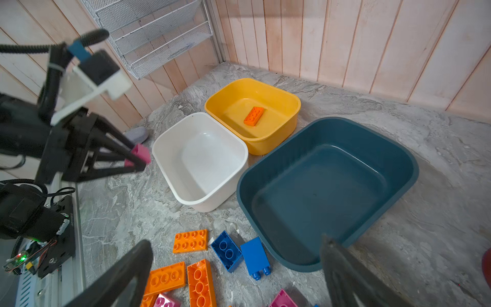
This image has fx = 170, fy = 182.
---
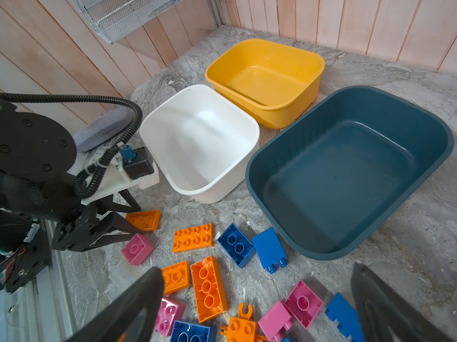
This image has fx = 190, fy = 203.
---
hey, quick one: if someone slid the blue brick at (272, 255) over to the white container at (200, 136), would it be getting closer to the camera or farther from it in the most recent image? farther
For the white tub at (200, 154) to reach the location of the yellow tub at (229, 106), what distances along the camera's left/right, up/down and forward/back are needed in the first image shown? right 7.4 centimeters, then up 14.0 centimeters, then forward 8.6 centimeters
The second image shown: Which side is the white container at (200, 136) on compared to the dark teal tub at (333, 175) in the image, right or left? left
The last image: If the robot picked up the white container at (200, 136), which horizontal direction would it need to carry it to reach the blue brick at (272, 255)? right
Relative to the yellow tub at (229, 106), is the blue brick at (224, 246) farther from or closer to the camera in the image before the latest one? closer
